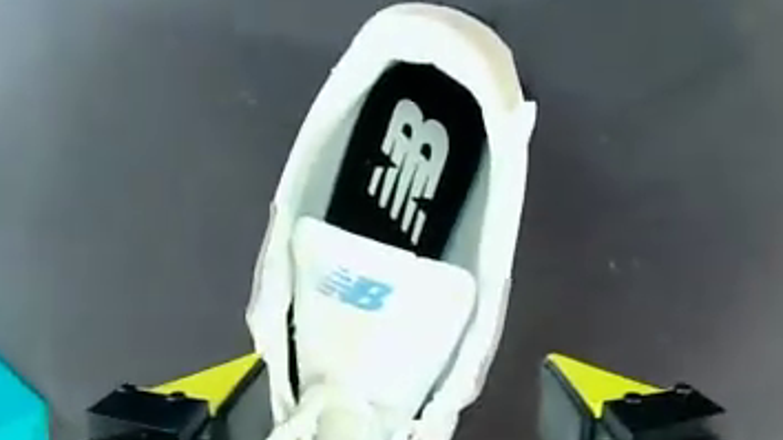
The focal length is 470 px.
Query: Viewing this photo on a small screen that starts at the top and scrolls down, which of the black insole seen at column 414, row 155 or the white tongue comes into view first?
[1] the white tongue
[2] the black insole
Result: 2
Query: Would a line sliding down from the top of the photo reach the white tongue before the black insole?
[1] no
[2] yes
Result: 1
